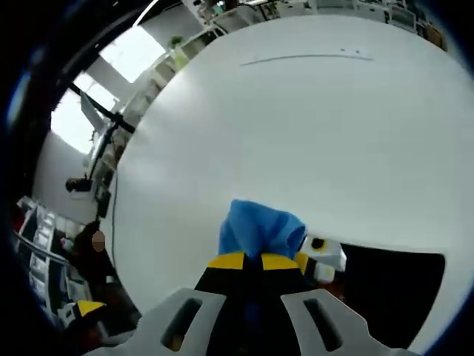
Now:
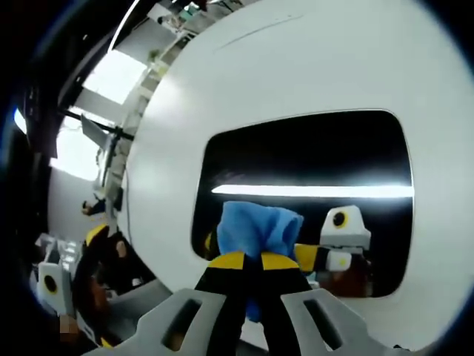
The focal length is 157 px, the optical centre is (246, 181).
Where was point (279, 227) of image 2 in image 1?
moved
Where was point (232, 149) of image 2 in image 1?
hidden
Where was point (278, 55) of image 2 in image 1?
[358, 118]
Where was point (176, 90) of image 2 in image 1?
[194, 97]
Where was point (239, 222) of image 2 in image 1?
moved
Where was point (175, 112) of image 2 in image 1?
[188, 132]
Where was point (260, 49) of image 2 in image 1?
[328, 90]
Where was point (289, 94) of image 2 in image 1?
[370, 203]
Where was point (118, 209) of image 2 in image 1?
[102, 215]
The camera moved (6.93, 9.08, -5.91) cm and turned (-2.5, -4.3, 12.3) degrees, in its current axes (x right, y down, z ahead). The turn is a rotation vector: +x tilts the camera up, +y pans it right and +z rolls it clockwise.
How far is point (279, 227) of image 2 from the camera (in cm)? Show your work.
In image 1: it moved, so can't triangulate
Depth by eye ≈ 10.7 cm
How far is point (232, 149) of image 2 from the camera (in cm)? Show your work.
In image 1: hidden, so can't triangulate
Depth by eye ≈ 17.8 cm
